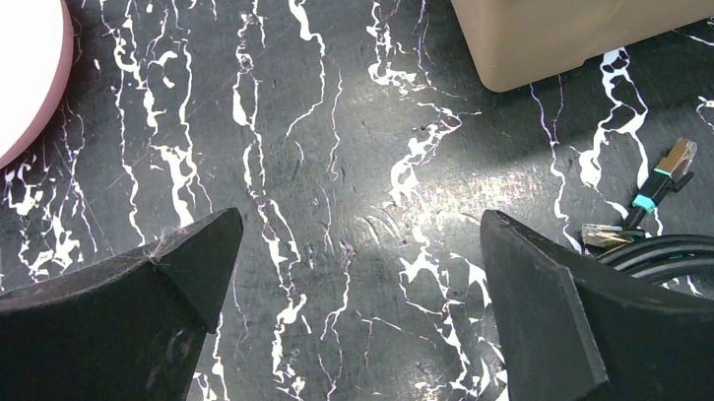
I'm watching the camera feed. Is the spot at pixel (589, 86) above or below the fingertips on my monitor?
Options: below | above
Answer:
above
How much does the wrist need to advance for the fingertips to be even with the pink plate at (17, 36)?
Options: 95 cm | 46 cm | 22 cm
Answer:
22 cm
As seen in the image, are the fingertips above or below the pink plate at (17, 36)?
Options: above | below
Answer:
below
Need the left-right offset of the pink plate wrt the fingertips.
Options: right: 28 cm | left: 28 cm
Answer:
left: 28 cm
